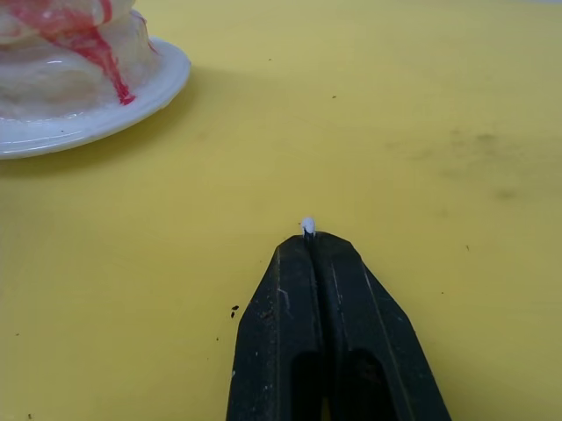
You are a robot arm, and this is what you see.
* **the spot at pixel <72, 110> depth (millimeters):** 137
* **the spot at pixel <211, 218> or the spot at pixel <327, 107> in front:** spot at pixel <211, 218>
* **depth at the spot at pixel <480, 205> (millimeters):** 111
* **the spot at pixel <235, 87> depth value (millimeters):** 170
